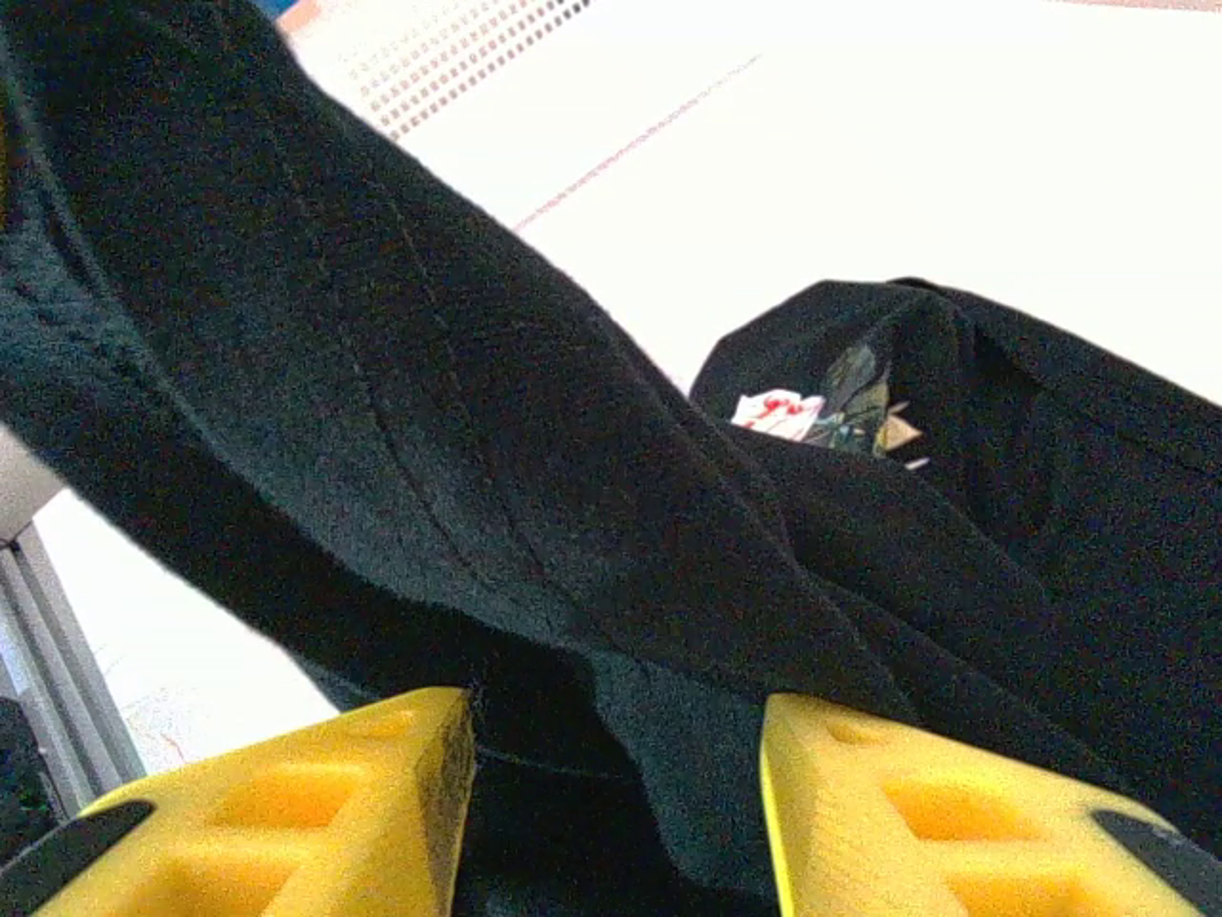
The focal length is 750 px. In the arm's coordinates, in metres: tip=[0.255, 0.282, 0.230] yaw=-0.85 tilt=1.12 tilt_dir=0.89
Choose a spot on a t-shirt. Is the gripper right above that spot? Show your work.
T-shirt: at (480, 423)
Spot straight below the gripper: (618, 726)
Error right in the image: about 0.001 m
Error up in the image: about 0.015 m
Image right, in the arm's axes = (cos(yaw), sin(yaw)) = (cos(-0.85), sin(-0.85)) = (0.660, -0.751)
Image up, in the arm's axes = (-sin(yaw), cos(yaw)) = (0.751, 0.660)
Move = error right * image right + error up * image up = 0.001 * (0.660, -0.751) + 0.015 * (0.751, 0.660) = (0.012, 0.009) m
Target = tip + move = (0.255, 0.282) + (0.012, 0.009) = (0.267, 0.291) m
Length of the move = sqrt(0.012^2 + 0.009^2) = 0.015 m
Lined up (within 0.02 m)? 0.015 < 0.02, so yes
